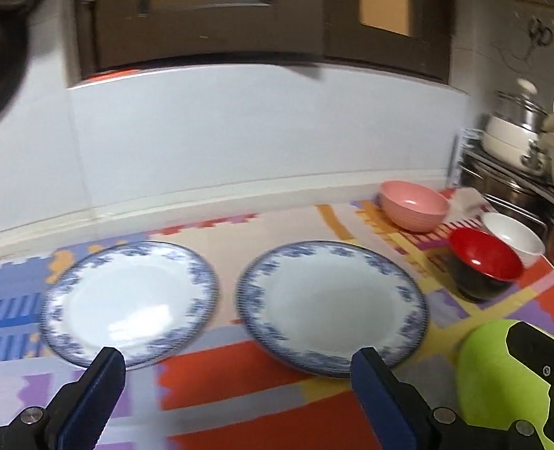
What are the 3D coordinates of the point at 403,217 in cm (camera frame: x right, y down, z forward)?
(20.2, -1.6, 47.9)

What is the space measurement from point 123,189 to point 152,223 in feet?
0.223

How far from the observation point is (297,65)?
17.38 inches

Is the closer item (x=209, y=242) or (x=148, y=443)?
(x=148, y=443)

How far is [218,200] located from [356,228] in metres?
0.223

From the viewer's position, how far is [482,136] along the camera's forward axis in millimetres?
578

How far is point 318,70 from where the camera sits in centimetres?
45.3

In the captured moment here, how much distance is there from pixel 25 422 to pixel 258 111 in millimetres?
460

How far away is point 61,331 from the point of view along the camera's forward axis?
0.886 feet

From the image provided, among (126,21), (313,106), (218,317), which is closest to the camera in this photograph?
(218,317)

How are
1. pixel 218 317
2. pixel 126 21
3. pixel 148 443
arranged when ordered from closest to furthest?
1. pixel 148 443
2. pixel 218 317
3. pixel 126 21

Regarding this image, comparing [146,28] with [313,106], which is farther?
[313,106]

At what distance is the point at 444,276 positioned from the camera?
1.334 ft

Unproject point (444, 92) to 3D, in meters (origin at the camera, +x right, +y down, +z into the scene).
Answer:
(0.353, -0.284, 0.557)

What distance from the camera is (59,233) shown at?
0.396 meters

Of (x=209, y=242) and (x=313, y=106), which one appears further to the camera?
(x=313, y=106)

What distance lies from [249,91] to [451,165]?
503 millimetres

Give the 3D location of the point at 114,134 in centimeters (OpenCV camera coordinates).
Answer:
(-21.8, -13.2, 38.6)

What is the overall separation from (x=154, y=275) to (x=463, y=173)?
65.1 centimetres

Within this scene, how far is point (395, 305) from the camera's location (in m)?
0.342

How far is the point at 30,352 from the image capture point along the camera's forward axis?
248 millimetres

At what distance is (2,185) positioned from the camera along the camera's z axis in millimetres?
336

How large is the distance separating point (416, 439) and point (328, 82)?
19.57 inches
